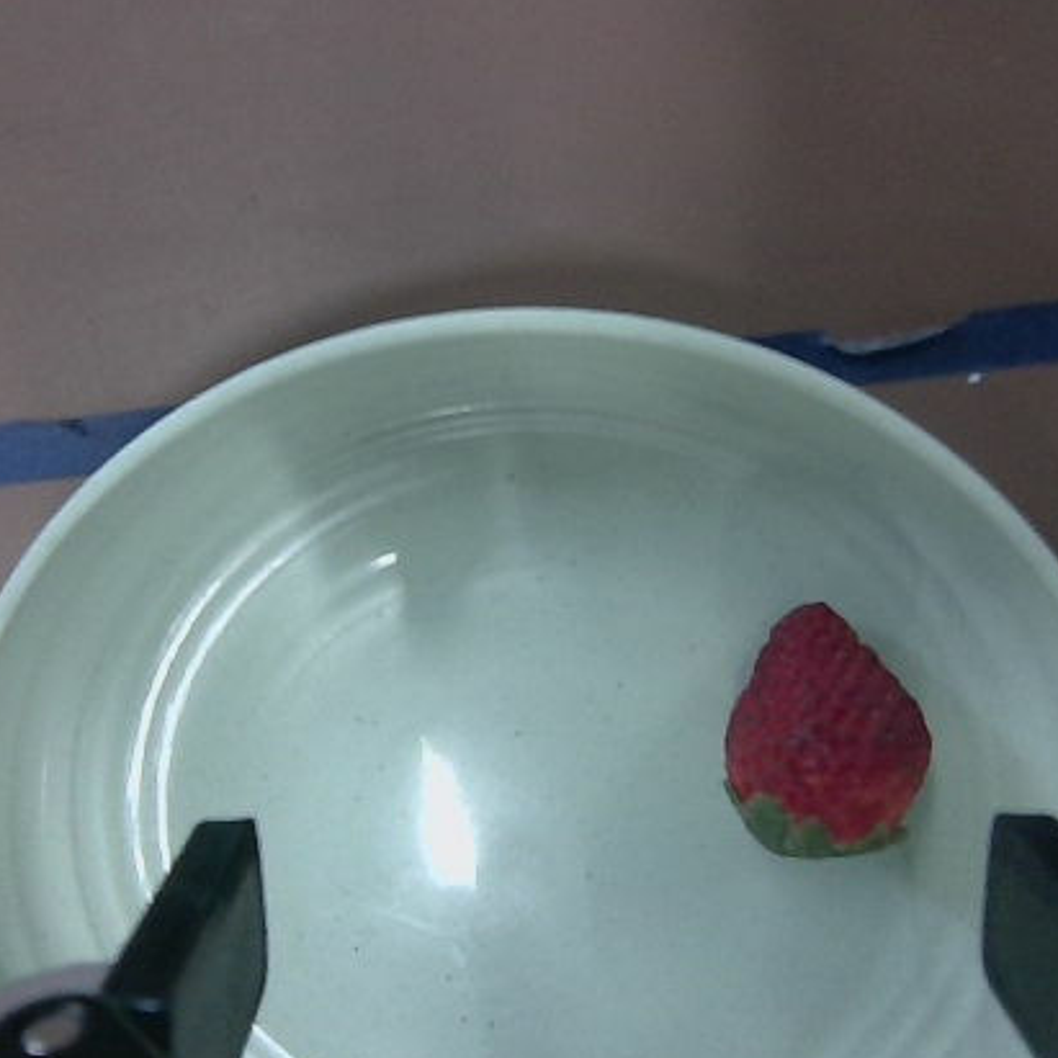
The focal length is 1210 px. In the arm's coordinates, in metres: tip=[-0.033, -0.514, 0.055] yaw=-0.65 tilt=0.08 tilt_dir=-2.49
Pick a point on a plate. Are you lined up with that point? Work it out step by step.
Plate: at (426, 595)
Spot straight below the gripper: (615, 699)
Offset right in the picture ~ -0.032 m
Offset up in the picture ~ 0.020 m
Picture right, in the arm's axes = (cos(yaw), sin(yaw)) = (cos(-0.65), sin(-0.65)) = (0.796, -0.605)
Picture up, in the arm's axes = (-sin(yaw), cos(yaw)) = (0.605, 0.796)
Move = offset right * picture right + offset up * picture up = -0.032 * (0.796, -0.605) + 0.020 * (0.605, 0.796) = (-0.013, 0.035) m
Target = tip + move = (-0.033, -0.514) + (-0.013, 0.035) = (-0.046, -0.479) m
Distance to move = sqrt((-0.013)**2 + 0.035**2) = 0.037 m
Lined up (within 0.02 m)? 0.037 >= 0.02, so no
